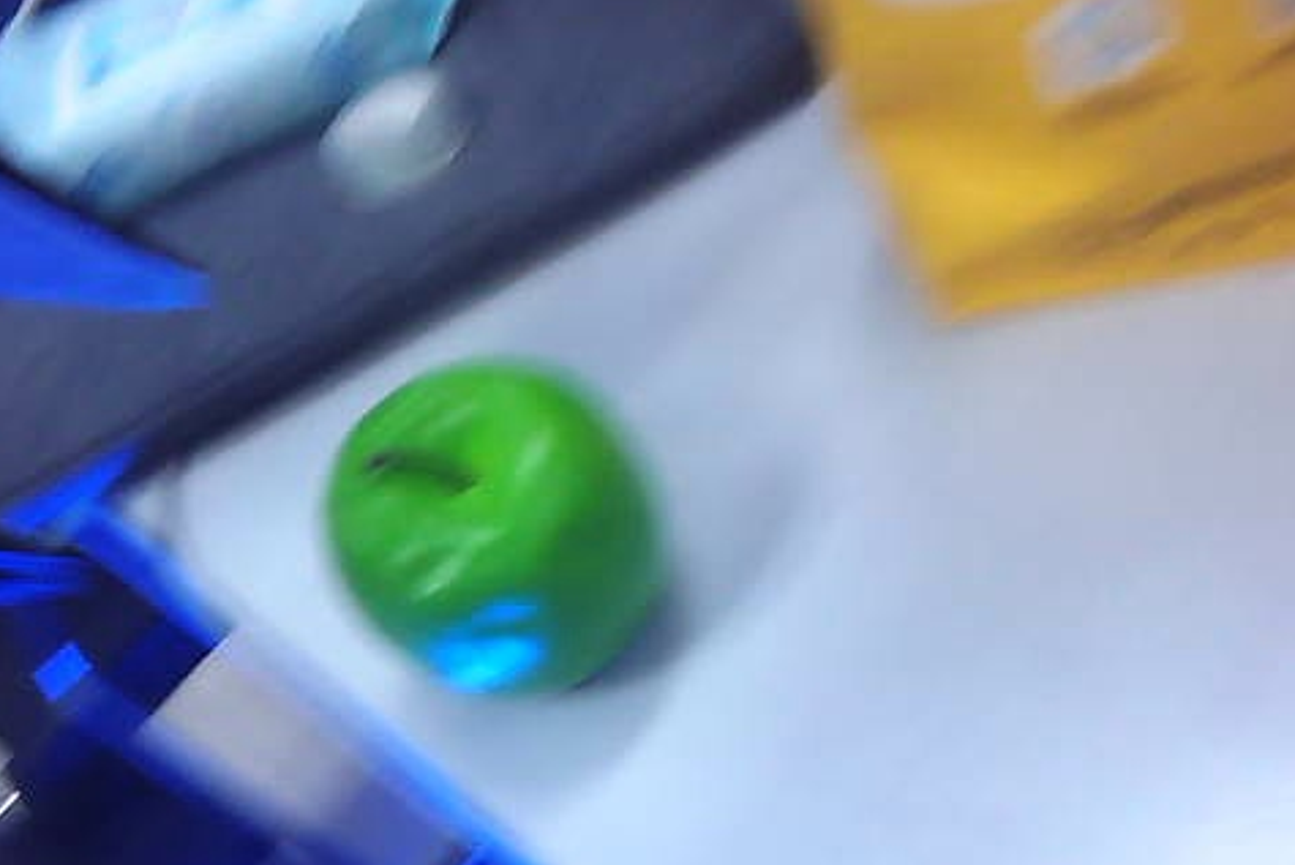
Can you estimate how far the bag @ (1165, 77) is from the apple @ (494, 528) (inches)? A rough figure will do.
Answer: ~7 in
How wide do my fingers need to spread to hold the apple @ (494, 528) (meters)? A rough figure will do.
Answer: ~0.07 m
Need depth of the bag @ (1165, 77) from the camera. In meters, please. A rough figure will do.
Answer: ~0.25 m
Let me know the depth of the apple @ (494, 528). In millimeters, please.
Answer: ~270 mm
